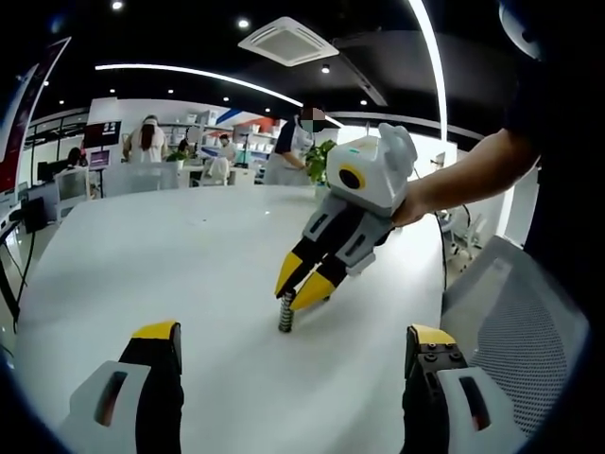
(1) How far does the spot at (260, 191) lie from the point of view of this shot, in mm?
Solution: Approximately 1111 millimetres
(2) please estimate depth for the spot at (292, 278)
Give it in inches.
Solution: Approximately 7.9 inches
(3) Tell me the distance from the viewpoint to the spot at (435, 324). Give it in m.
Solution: Approximately 0.235 metres
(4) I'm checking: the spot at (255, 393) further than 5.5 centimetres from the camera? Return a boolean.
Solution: True
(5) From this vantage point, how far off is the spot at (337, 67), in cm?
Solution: Approximately 279.0 centimetres
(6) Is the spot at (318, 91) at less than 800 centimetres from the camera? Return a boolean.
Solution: True
